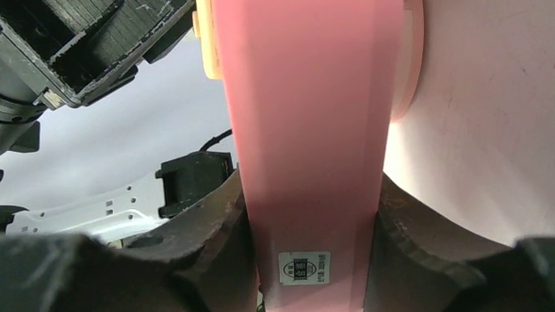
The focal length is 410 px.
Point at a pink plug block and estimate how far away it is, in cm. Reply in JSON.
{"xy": [307, 3], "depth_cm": 6.2}
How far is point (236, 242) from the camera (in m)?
0.084
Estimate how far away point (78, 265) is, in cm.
3.5
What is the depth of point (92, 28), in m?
0.211
